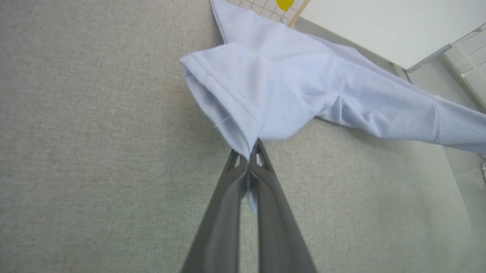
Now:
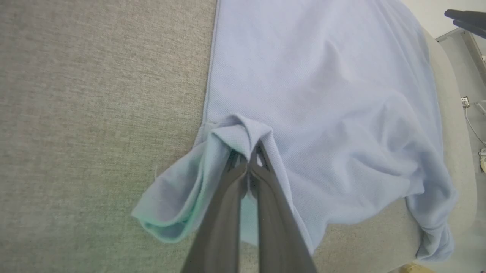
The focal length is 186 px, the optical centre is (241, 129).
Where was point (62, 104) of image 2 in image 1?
[82, 216]
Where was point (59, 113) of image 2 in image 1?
[79, 223]
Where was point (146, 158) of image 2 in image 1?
[142, 249]
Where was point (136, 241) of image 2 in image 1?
out of view
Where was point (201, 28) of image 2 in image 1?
[182, 137]
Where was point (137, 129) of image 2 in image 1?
[135, 226]
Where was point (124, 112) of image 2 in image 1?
[125, 214]
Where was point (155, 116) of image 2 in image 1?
[148, 214]
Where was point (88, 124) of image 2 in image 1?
[100, 228]
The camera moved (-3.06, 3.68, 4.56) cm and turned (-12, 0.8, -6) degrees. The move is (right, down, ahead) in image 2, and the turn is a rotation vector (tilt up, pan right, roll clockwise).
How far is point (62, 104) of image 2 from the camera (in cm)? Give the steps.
In image 1: (82, 216)
Lens distortion: too large to triangulate
Depth by eye ≈ 9.5 cm
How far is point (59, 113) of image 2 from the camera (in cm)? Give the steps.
In image 1: (79, 223)
Lens distortion: too large to triangulate
Depth by eye ≈ 9.4 cm
